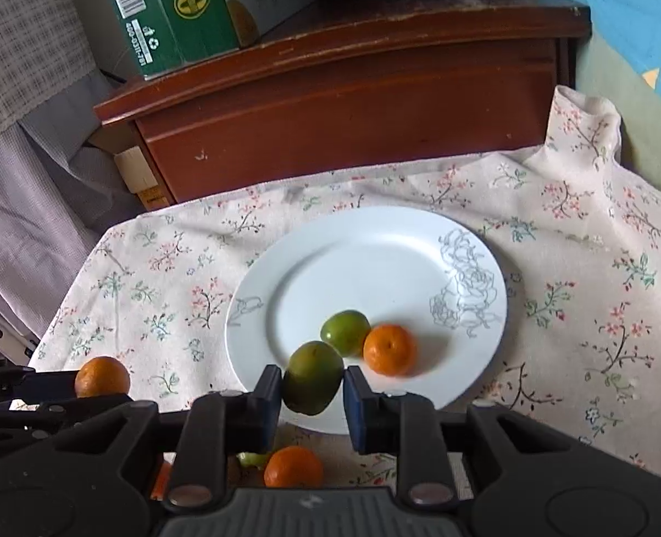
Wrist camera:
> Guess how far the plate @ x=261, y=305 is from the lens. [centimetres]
approx. 31.3cm
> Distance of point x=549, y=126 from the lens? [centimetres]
approx. 32.1cm
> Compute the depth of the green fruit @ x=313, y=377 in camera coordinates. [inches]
approx. 5.4in
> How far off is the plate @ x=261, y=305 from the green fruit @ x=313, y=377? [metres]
approx. 0.183m
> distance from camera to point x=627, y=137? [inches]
approx. 9.8in
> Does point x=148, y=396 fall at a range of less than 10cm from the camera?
no
